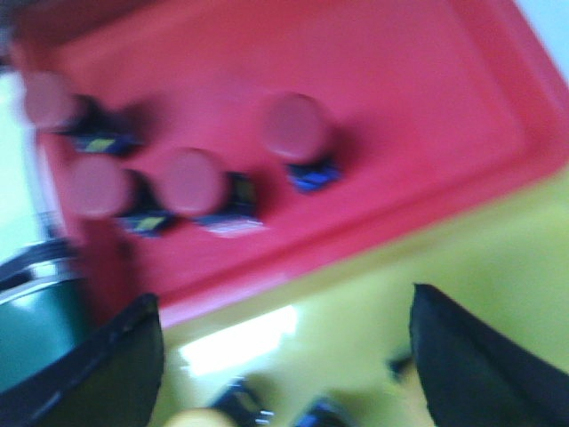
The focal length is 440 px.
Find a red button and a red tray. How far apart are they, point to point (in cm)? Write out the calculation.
Red button: at (194, 182), depth ≈ 23.2 cm
Red tray: at (447, 98), depth ≈ 29.8 cm
Difference in the image plane ≈ 17.0 cm
Depth difference = 29.8 − 23.2 = 6.6 cm
Total distance = √(difference in the image plane² + depth difference²) = √(17.0² + 6.6²) = 18.2 cm
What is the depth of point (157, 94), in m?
0.332
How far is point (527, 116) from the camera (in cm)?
28.3
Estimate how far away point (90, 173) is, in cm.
24.2
